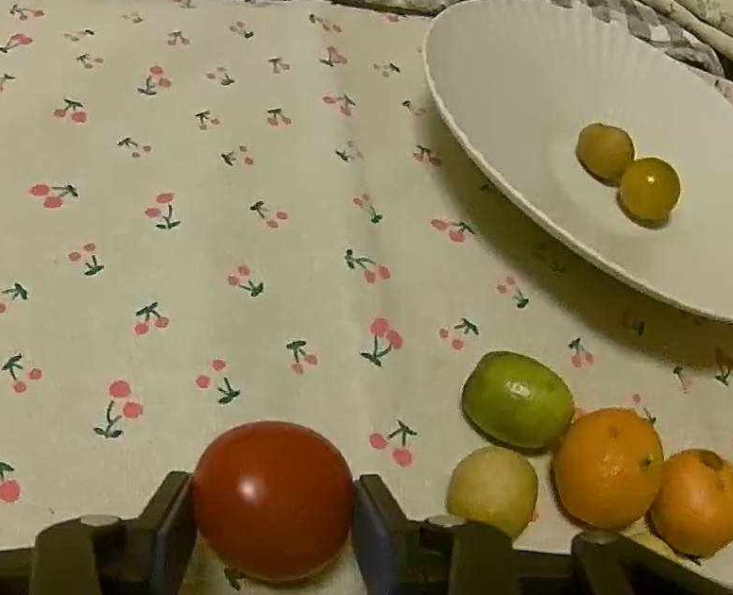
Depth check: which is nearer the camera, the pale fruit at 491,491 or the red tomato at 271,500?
red tomato

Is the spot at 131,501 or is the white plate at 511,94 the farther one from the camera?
white plate at 511,94

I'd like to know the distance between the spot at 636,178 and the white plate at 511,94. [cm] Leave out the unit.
7

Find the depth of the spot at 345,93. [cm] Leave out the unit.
31

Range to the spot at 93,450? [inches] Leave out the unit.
7

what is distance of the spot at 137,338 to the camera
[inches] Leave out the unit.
8

